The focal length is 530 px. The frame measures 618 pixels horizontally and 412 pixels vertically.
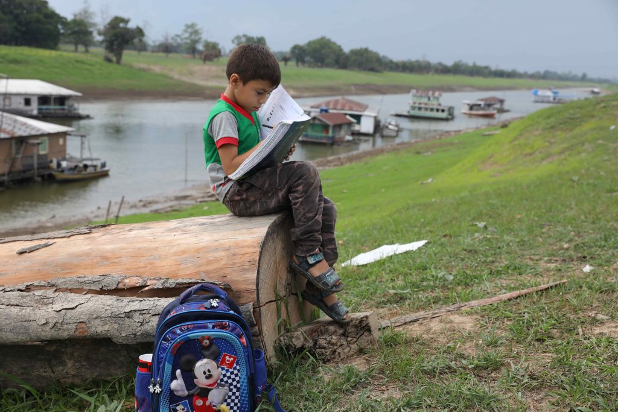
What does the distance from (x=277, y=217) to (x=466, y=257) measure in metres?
2.92

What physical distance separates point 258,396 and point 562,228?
16.2 ft

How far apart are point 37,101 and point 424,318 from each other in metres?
47.1

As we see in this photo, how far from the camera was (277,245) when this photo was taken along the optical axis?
10.8 feet

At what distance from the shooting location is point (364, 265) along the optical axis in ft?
19.4

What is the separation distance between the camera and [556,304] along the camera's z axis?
380 cm

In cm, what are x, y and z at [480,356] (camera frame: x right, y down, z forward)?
(102, 89, 315)

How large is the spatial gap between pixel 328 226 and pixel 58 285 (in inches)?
66.1

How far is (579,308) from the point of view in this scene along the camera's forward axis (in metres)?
3.71

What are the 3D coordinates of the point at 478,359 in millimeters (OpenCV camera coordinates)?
(991, 901, 3123)

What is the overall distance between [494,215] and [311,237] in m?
5.29

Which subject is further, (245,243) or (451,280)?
(451,280)

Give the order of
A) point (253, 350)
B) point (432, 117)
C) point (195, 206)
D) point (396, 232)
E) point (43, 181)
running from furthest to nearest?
point (432, 117)
point (43, 181)
point (195, 206)
point (396, 232)
point (253, 350)

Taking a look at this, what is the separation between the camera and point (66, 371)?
315 centimetres

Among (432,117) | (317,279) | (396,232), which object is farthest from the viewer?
(432,117)

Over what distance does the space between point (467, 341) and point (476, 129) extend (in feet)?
163

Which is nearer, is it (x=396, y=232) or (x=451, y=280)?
(x=451, y=280)

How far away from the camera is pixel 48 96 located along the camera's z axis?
45.1 meters

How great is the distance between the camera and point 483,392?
273 centimetres

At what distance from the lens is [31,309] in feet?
9.84

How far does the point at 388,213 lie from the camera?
11.3 metres

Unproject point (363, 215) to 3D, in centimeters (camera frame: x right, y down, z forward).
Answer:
(137, 23, 1338)

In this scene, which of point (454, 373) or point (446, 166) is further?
point (446, 166)
